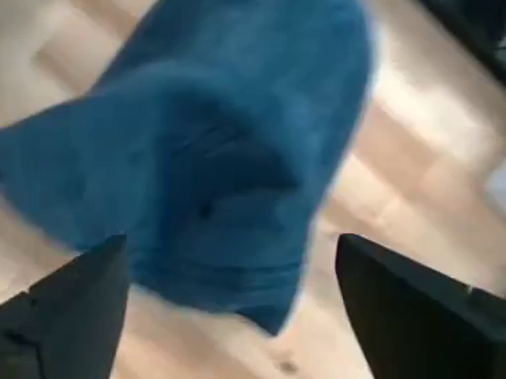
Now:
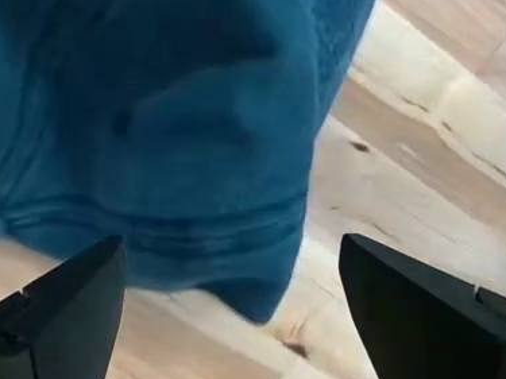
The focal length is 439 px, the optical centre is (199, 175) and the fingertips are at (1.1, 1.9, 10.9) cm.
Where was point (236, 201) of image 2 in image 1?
[267, 260]
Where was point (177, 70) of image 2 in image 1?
[244, 188]
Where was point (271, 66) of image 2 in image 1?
[296, 193]
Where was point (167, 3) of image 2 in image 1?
[245, 156]
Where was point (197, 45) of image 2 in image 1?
[257, 177]
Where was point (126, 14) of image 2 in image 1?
[219, 156]
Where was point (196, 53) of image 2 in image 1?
[256, 181]
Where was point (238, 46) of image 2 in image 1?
[279, 180]
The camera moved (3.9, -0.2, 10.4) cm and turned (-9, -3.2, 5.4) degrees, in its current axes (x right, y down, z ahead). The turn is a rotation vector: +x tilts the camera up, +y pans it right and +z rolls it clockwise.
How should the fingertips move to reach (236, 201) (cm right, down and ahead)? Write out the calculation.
Match in image 1: (267, 260)
Lens distortion: small
Without the rotation = (267, 260) rotated by (9, 3.2, -5.4) degrees = (295, 183)
Disparity in x = 295 - 236 = 59 px
Pixels from centre = 295 - 199 = 96 px
Depth = (focal length * move right - pixels from centre * move ahead) / disparity = (439 * 3.9 - 96 * 10.4) / 59 = (1712.1 - 998.4) / 59 = 713.7 / 59 = 12.1 cm
Right of the camera = (x - centre x) * depth / focal length = (236 - 199) * 12.1 / 439 = 1.0 cm
Down from the camera = (y - centre y) * depth / focal length = (201 - 175) * 12.1 / 439 = 0.7 cm
From the fingertips = (right, down, depth) - fingertips = (1.0, 0.7, 12.1) - (1.1, 1.9, 10.9) = (-0.1, -1.2, 1.2) cm
Would closing now pinch that exact spot? no
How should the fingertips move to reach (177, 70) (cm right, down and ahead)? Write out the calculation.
Match in image 1: (244, 188)
Lens distortion: small
Without the rotation = (244, 188) rotated by (9, 3.2, -5.4) degrees = (267, 113)
Disparity in x = 267 - 177 = 90 px
Pixels from centre = 267 - 199 = 68 px
Depth = (focal length * move right - pixels from centre * move ahead) / disparity = (439 * 3.9 - 68 * 10.4) / 90 = (1712.1 - 707.2) / 90 = 1004.9 / 90 = 11.2 cm
Right of the camera = (x - centre x) * depth / focal length = (177 - 199) * 11.2 / 439 = -0.6 cm
Down from the camera = (y - centre y) * depth / focal length = (70 - 175) * 11.2 / 439 = -2.7 cm
From the fingertips = (right, down, depth) - fingertips = (-0.6, -2.7, 11.2) - (1.1, 1.9, 10.9) = (-1.7, -4.6, 0.3) cm
Would closing now pinch that exact spot? no
